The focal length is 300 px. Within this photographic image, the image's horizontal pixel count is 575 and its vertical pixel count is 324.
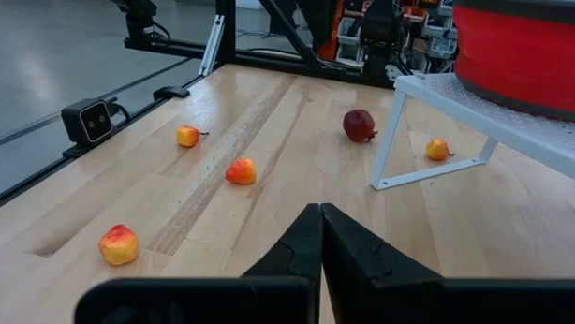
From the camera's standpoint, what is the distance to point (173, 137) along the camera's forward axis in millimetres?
431

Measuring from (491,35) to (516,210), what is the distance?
0.779ft

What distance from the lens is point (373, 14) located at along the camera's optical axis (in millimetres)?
627

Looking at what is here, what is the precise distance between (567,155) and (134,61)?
377.2 cm

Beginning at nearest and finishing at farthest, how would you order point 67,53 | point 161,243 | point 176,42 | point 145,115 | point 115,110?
point 161,243 < point 115,110 < point 145,115 < point 176,42 < point 67,53

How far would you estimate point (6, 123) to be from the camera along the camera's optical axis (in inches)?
78.08

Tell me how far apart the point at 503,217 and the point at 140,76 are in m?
3.23

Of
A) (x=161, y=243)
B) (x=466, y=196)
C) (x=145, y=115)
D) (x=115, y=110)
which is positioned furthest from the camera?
(x=145, y=115)

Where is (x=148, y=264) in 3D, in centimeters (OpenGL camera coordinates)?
(-11.6, -8.6, -25.1)

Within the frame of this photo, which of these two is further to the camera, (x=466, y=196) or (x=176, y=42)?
(x=176, y=42)

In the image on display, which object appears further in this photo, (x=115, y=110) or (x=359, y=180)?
(x=115, y=110)

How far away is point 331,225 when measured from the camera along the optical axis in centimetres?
8.5

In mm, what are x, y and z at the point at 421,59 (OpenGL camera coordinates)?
(1019, 777, -2286)

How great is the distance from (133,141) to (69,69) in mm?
3231

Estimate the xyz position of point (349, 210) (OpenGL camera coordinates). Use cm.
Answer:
(6.8, -5.3, -33.2)

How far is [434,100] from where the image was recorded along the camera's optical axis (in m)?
0.27

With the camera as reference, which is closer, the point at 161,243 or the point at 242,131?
the point at 161,243

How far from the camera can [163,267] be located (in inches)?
9.88

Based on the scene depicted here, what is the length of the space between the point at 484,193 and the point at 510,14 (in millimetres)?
249

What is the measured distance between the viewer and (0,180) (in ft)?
4.99

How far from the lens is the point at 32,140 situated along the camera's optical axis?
1.84 m

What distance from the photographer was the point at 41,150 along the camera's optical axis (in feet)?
5.80

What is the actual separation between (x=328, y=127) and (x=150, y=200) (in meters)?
0.30
